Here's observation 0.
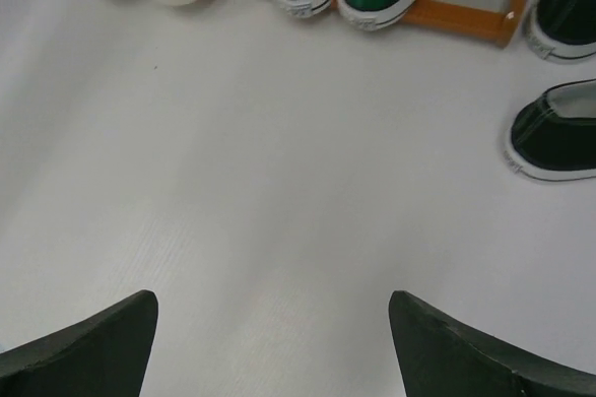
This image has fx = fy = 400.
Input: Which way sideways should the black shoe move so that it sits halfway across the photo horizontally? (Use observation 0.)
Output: left
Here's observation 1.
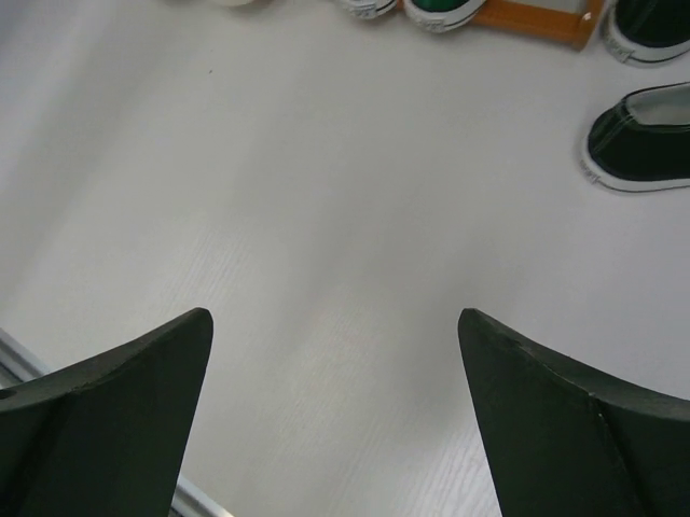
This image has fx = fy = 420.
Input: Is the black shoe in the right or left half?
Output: right
